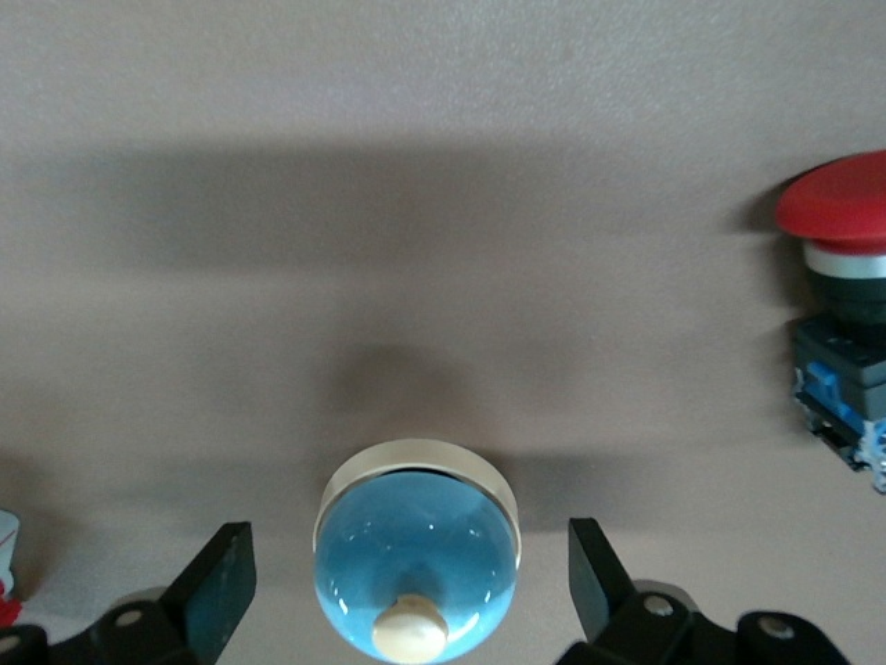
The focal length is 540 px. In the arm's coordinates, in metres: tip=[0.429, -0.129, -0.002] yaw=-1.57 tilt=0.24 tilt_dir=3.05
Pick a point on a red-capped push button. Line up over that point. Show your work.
Red-capped push button: pixel (841, 333)
Spot straight below the gripper: (410, 529)
Gap right in the image ≈ 0.108 m
Gap up in the image ≈ 0.067 m
Image right, in the arm's axes = (cos(yaw), sin(yaw)) = (cos(-1.57), sin(-1.57)) = (0.001, -1.000)
Image up, in the arm's axes = (-sin(yaw), cos(yaw)) = (1.000, 0.001)
Move = gap right · image right + gap up · image up = 0.108 · (0.001, -1.000) + 0.067 · (1.000, 0.001) = (0.067, -0.108) m
Target = tip + move = (0.429, -0.129) + (0.067, -0.108) = (0.496, -0.237) m
Distance to move = √(0.067² + (-0.108)²) = 0.127 m
Lined up before the move (within 0.02 m)? 0.127 ≥ 0.02, so no
